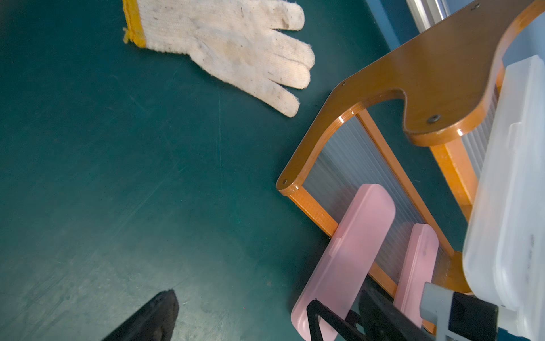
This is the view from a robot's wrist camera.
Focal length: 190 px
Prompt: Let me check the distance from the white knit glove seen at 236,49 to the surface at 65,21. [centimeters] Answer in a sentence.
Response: The white knit glove seen at 236,49 and the surface at 65,21 are 14 cm apart.

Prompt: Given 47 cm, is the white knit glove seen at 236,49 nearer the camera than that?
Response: yes

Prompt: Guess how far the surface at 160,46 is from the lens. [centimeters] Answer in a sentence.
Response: The distance from the camera to the surface at 160,46 is 17 cm.

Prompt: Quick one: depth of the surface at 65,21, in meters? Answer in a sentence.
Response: The surface at 65,21 lies at roughly 0.15 m from the camera.

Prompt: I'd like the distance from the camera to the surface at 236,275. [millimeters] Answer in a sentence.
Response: Measured from the camera, the surface at 236,275 is 214 mm away.

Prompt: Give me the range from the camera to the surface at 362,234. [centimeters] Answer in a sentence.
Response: The camera sees the surface at 362,234 at a depth of 24 cm.

